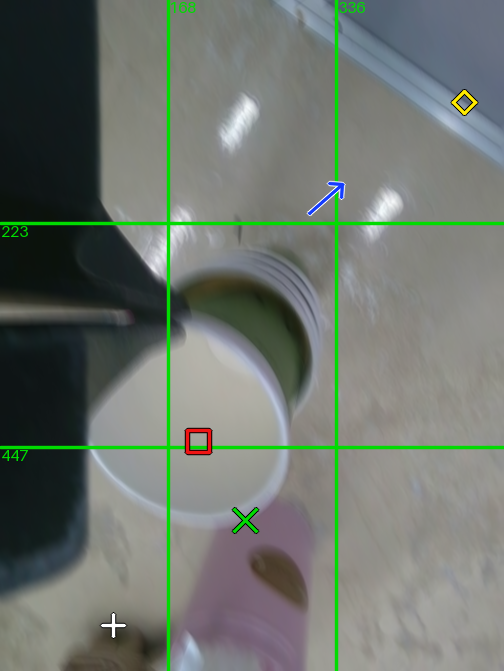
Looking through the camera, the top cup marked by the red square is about 7.6 in away.
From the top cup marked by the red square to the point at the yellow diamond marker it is 11.9 in.
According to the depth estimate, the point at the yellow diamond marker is 11.5 in from the camera.
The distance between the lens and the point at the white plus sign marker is 20.2 in.
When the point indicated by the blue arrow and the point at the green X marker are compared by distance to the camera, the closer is the point indicated by the blue arrow.
